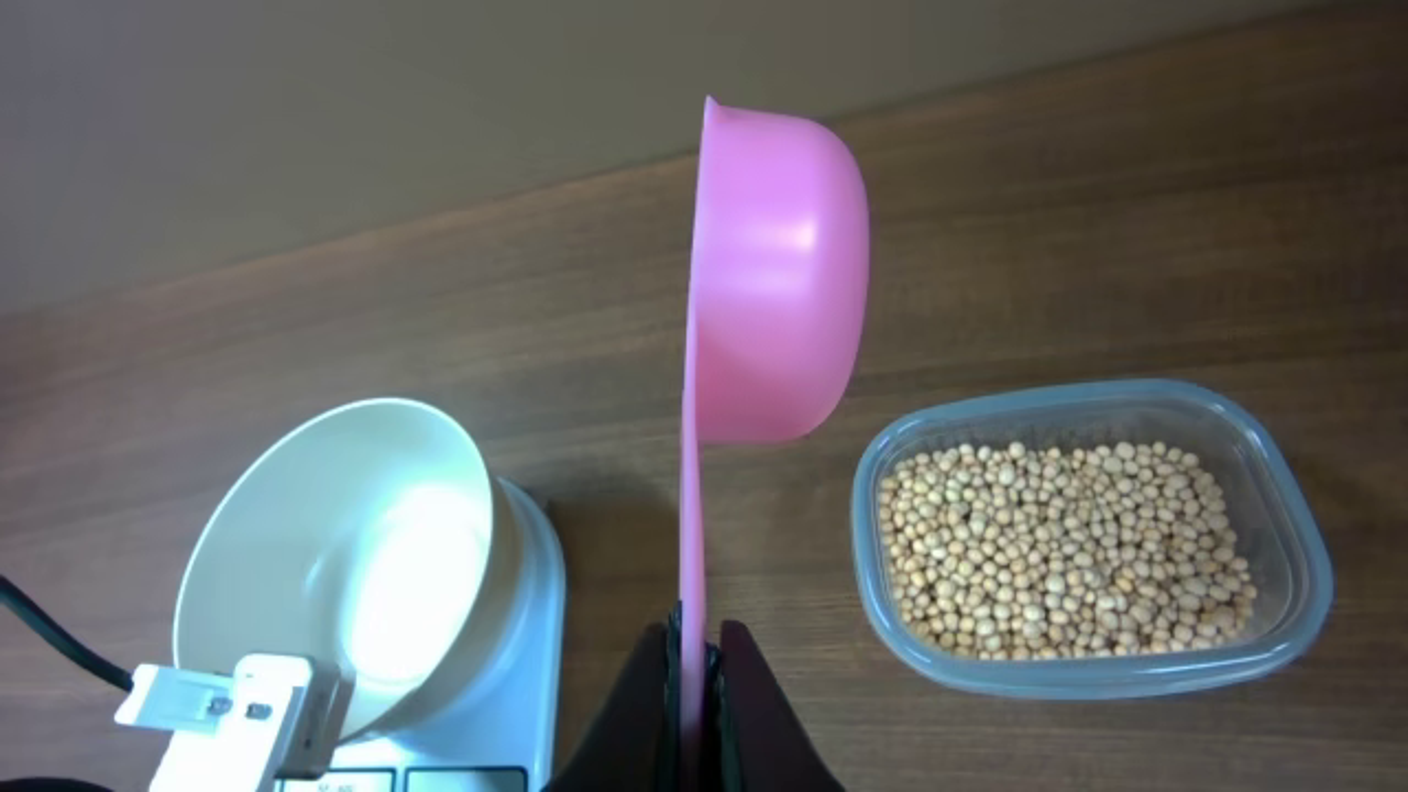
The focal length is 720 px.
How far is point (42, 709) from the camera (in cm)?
46.1
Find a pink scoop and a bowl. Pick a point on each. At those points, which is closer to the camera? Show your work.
Pink scoop: pixel (779, 267), depth ≈ 11.4 cm
Bowl: pixel (1140, 410), depth ≈ 29.6 cm
Comparison: 11.4 < 29.6
Closer: pink scoop
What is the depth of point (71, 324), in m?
0.69
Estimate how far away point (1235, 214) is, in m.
0.40
